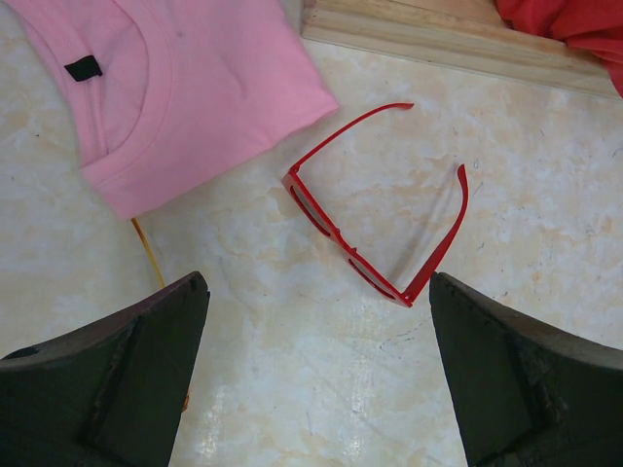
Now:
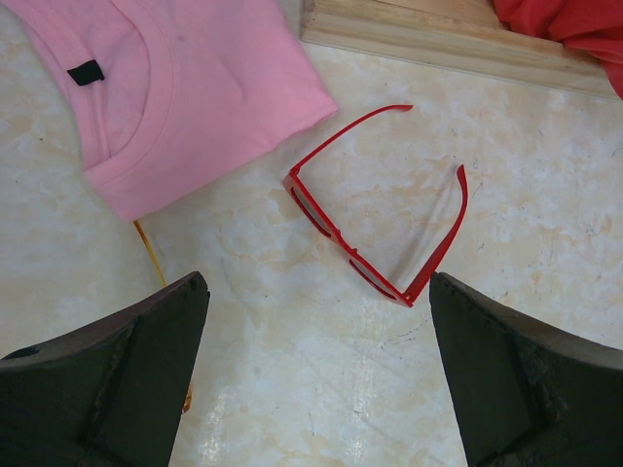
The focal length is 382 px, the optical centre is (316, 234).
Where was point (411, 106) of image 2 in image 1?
[412, 104]
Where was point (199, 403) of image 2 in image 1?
[196, 402]
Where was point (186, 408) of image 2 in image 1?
[184, 407]
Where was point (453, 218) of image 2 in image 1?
[453, 217]
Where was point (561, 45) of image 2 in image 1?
[563, 44]
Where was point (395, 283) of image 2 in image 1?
[395, 283]
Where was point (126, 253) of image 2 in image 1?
[123, 251]
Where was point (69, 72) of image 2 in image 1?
[66, 67]
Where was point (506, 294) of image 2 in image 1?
[506, 294]
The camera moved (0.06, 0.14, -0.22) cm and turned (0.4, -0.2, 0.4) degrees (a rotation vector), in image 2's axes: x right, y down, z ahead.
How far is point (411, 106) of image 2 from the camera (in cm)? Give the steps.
Same point in image 1: (412, 104)
Lens distortion: small
With the camera's turn undone = (412, 104) rotated by (-0.4, 0.2, -0.4) degrees = (412, 106)
Shift in x = 412 - 411 = 1 px, too small to triangulate
Depth by eye ≈ 35.6 cm
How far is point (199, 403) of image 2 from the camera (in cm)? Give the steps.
Same point in image 1: (196, 402)
Lens distortion: small
With the camera's turn undone = (196, 402) rotated by (-0.4, 0.2, -0.4) degrees = (198, 406)
Shift in y = 406 - 403 = 3 px, too small to triangulate
Depth by eye ≈ 29.6 cm
